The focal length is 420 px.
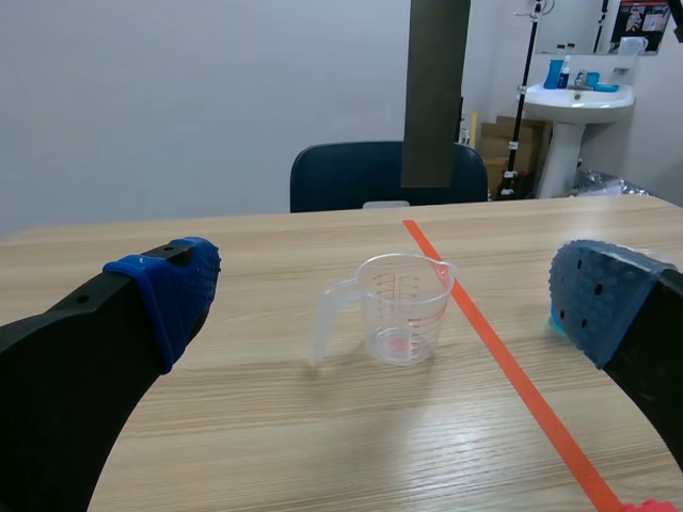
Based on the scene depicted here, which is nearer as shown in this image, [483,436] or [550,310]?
[483,436]

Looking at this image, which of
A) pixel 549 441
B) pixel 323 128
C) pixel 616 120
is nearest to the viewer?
pixel 549 441

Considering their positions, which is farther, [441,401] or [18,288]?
[18,288]

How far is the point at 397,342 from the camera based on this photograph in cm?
39.7

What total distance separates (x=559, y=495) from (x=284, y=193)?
3.899ft

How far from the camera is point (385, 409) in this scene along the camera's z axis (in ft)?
1.221

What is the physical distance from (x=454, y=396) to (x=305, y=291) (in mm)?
235

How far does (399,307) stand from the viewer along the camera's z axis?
1.202 ft

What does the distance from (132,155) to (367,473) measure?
964mm

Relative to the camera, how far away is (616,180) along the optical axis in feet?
7.539

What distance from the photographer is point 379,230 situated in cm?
70.1

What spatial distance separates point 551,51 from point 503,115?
458 millimetres

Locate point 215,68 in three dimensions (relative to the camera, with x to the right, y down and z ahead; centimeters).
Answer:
(-33.4, -50.1, 107.3)

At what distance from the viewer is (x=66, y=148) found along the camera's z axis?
0.900 m

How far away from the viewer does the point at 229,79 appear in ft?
3.643

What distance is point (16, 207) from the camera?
86.5 cm

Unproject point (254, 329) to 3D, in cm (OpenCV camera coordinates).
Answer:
(-10.2, 7.5, 47.5)
